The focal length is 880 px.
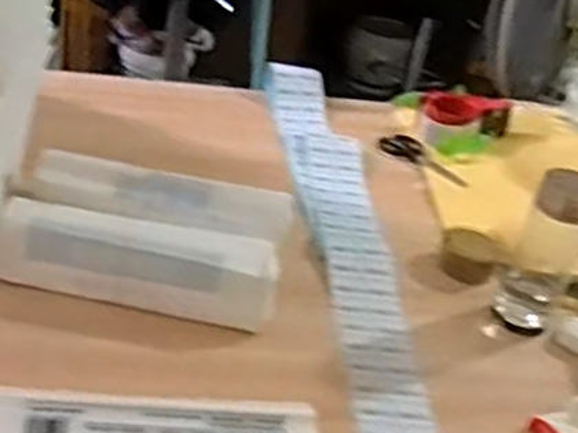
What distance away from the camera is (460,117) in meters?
1.361

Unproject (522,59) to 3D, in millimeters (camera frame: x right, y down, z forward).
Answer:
(418, -285, 1628)

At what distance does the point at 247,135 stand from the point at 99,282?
1.655 ft

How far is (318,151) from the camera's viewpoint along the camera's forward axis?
1262 mm

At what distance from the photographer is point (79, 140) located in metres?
1.264

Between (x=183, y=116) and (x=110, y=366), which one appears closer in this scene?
(x=110, y=366)

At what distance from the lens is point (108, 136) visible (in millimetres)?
1282

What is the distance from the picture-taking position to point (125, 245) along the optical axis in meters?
0.918

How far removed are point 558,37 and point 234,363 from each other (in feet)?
3.210

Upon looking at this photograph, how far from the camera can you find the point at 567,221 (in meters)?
0.947

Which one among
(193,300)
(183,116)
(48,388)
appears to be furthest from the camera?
(183,116)

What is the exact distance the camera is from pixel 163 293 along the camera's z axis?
921mm

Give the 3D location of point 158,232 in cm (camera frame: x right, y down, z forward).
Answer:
(-13.8, 1.7, 91.5)

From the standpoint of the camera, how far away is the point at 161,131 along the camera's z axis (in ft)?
4.313

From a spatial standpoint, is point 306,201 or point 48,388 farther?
point 306,201

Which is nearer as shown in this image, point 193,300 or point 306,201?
point 193,300

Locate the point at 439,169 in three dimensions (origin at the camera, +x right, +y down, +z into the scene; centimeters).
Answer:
(21.4, -6.8, 129.0)

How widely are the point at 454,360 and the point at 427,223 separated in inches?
9.44

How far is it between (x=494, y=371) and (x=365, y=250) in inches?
8.42

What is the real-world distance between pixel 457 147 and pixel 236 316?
0.547 m

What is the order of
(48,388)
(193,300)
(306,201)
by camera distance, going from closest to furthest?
(48,388) < (193,300) < (306,201)

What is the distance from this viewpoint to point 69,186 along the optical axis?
0.990 metres

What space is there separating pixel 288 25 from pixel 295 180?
1.766 meters
